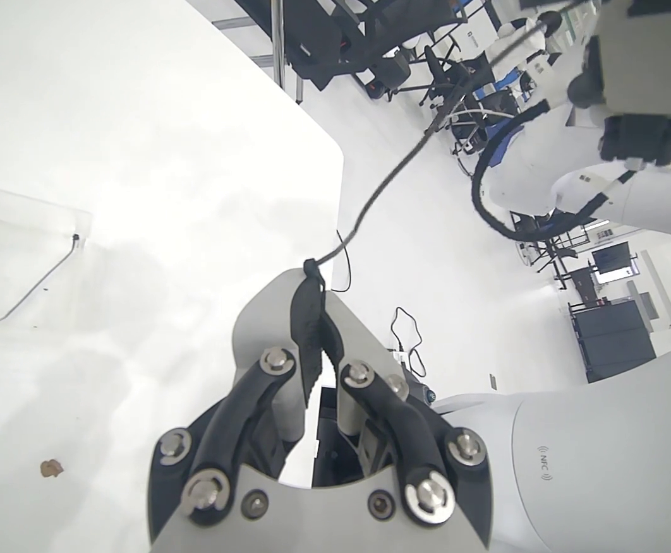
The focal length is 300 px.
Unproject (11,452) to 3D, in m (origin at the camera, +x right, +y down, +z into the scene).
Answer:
(-0.207, 0.112, 0.162)

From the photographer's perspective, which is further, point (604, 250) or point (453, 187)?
point (604, 250)

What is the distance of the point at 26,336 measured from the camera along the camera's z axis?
188 millimetres

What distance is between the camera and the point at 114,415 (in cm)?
21.1

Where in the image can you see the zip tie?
(387, 181)

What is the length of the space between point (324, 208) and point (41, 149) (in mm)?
353

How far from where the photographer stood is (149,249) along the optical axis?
273mm

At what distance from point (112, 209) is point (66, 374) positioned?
0.480 ft

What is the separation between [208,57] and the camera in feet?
1.354

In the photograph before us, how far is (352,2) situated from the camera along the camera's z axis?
198.5 centimetres

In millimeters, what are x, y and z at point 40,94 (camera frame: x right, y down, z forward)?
(-260, -162, 242)

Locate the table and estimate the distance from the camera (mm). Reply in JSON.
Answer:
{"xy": [96, 84], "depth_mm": 284}

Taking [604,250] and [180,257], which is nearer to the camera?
[180,257]

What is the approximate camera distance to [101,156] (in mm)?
267

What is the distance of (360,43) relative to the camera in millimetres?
1076

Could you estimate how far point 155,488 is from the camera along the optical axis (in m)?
0.060

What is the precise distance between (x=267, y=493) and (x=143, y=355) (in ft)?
0.777

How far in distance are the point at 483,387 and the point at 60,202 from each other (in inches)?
110.36

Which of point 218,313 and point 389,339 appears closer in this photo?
point 218,313
